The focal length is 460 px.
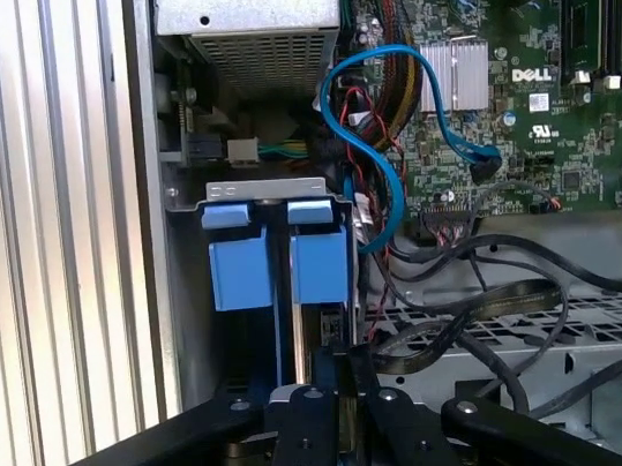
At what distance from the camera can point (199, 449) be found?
0.303ft

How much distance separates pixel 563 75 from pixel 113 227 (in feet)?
1.061

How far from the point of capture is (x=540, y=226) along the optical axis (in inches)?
12.93

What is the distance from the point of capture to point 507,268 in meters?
0.330

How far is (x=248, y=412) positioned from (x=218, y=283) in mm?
75

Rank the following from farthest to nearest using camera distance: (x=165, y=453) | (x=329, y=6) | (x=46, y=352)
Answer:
(x=46, y=352), (x=329, y=6), (x=165, y=453)

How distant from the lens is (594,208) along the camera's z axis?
1.043ft

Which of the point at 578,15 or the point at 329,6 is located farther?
the point at 578,15

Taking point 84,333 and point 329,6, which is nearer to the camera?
point 329,6

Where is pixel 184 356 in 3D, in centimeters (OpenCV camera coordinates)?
(-5.2, 5.1, 18.7)

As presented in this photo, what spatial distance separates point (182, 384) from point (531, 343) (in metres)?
0.183

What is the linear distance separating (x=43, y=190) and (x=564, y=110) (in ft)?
1.187

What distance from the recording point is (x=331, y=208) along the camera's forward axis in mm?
172

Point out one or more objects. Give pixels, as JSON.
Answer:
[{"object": "blue data cable", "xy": [381, 162]}]

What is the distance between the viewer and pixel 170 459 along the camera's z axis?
3.42 inches

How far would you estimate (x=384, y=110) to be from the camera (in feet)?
0.804

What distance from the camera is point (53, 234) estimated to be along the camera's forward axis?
0.316 meters

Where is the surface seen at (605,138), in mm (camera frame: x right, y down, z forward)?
(199, -64, 309)
